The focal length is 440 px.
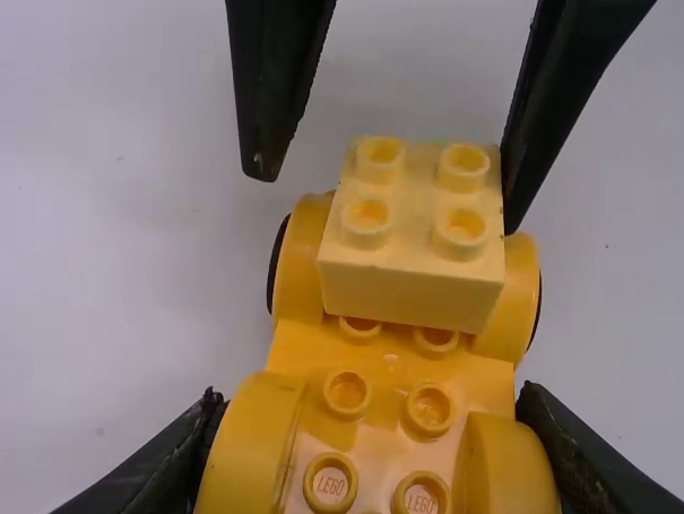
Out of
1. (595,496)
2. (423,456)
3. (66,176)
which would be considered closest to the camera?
(595,496)

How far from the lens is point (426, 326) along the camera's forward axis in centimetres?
8.8

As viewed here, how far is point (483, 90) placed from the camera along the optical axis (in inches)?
7.30

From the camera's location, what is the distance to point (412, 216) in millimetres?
83

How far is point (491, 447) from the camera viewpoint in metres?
0.074

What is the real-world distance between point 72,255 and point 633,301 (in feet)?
0.537

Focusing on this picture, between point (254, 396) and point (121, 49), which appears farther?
point (121, 49)

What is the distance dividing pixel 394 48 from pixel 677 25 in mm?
161

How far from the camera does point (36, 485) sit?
93 mm

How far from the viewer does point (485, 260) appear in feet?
0.252

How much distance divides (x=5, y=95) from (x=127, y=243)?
9.2cm

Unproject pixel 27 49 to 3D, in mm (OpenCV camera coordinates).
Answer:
(-131, -86, 185)

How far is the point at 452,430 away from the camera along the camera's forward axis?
0.082m

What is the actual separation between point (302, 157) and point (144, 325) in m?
0.076

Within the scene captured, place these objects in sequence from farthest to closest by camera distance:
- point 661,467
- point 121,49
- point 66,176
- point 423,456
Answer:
point 121,49 → point 66,176 → point 661,467 → point 423,456

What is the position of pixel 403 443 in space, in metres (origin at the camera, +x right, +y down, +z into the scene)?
(0.011, 0.034, 0.081)

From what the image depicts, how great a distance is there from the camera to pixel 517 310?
0.292 ft

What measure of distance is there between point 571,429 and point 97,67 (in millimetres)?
204

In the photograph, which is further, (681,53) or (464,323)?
(681,53)

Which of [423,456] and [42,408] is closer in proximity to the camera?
[423,456]

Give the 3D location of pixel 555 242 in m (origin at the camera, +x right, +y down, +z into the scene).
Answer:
(0.068, -0.004, 0.139)

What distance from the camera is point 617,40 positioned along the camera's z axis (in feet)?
0.232

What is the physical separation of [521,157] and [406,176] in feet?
0.074
